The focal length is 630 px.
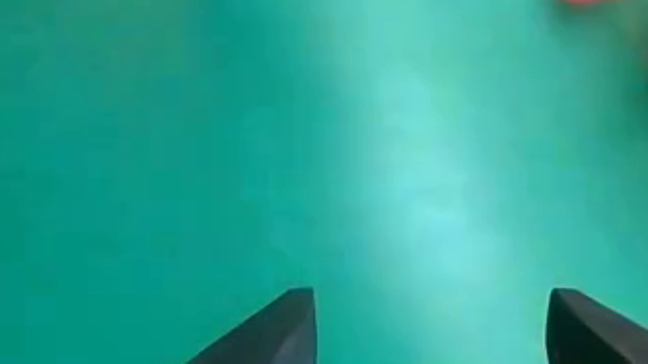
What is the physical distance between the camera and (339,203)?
0.233 meters

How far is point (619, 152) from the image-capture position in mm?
232

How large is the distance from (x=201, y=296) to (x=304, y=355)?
14.3 centimetres

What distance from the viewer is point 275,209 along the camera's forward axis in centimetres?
23.3

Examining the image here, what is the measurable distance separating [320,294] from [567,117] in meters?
0.115

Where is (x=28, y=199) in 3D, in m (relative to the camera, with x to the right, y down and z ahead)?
(-0.108, 0.007, 0.239)

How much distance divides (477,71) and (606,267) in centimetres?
8.8

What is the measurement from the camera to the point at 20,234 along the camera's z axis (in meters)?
0.236

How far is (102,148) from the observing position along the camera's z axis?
0.242 meters

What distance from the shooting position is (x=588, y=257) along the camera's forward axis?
224 millimetres

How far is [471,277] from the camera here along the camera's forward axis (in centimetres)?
22.5

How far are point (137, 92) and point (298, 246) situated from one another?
0.085 m

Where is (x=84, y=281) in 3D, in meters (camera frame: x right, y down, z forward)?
(-0.085, 0.036, 0.231)

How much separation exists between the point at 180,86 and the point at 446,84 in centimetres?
10.1

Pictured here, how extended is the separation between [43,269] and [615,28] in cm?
23.5

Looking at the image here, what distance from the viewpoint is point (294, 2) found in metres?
0.251

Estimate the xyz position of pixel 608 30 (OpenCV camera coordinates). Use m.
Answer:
(0.112, -0.060, 0.243)

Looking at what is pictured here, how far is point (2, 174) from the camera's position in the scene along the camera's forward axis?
24.1 cm
